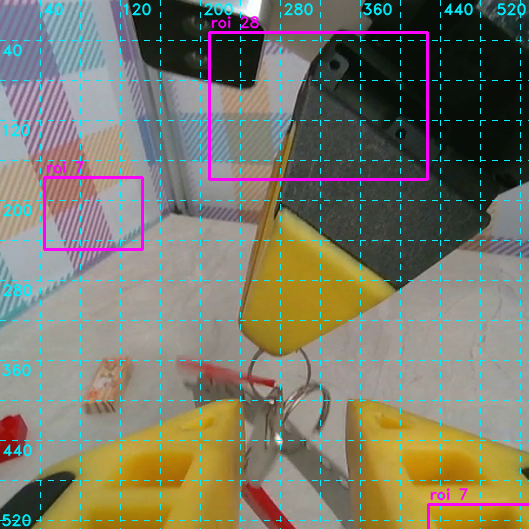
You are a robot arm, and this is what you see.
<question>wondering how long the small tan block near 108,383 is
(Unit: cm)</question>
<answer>6.1 centimetres</answer>
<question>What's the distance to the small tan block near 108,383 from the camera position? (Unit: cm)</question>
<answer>42.4 centimetres</answer>
